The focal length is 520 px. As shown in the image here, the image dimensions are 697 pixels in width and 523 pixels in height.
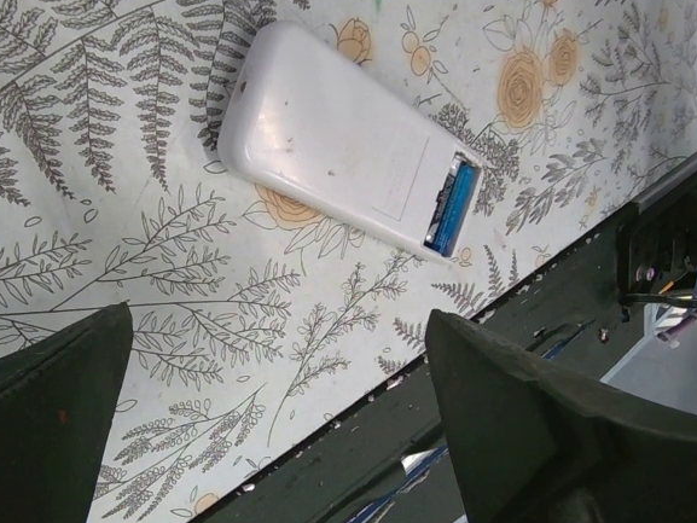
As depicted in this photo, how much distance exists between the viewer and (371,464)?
0.876 feet

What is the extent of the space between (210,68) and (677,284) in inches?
16.70

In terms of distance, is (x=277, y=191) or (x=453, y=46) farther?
(x=453, y=46)

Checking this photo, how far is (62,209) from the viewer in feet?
0.488

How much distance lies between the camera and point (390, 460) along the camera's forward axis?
0.277 meters

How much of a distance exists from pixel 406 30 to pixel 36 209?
0.164 metres

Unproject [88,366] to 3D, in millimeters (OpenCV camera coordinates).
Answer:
(-59, 24, 111)

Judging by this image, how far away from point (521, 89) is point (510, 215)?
67mm

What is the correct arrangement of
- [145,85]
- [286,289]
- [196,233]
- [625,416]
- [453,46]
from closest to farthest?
[625,416] → [145,85] → [196,233] → [286,289] → [453,46]

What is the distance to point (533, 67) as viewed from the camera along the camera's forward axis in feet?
0.942

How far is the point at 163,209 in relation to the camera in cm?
17.0

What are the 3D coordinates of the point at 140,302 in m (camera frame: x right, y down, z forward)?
(-0.071, 0.014, 0.171)

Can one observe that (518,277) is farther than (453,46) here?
Yes

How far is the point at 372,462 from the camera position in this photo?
0.267 meters

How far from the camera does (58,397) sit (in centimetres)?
9.6

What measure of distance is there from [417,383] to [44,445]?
0.693 feet

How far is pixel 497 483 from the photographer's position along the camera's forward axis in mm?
107

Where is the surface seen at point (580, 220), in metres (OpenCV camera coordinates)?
(0.147, -0.026, 0.352)

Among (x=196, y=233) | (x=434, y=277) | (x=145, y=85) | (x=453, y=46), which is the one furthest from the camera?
(x=434, y=277)

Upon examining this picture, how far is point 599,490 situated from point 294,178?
5.22 inches

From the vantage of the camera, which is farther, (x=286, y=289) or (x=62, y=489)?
(x=286, y=289)

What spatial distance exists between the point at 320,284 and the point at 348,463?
96mm

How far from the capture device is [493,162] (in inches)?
11.09
